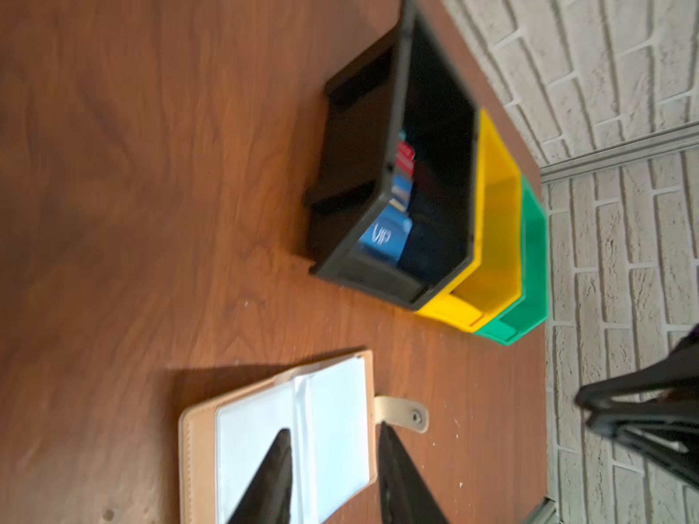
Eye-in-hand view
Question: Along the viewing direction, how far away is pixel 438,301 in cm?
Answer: 27.1 centimetres.

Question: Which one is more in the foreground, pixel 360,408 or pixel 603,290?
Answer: Pixel 360,408.

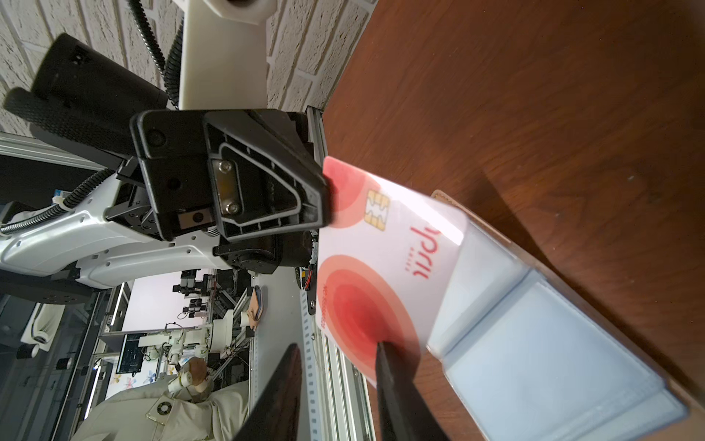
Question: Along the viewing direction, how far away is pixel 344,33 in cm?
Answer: 45.9 centimetres.

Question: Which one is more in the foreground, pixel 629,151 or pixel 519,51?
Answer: Pixel 629,151.

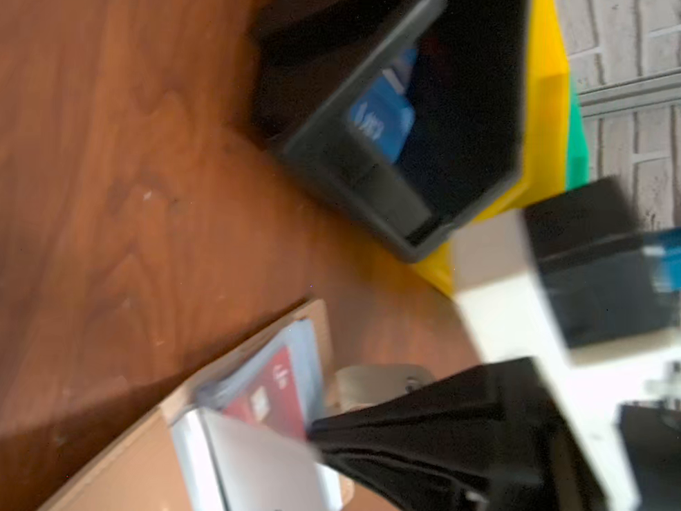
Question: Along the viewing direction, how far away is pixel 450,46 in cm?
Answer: 27.9 centimetres.

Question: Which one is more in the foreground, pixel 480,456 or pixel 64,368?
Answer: Pixel 64,368.

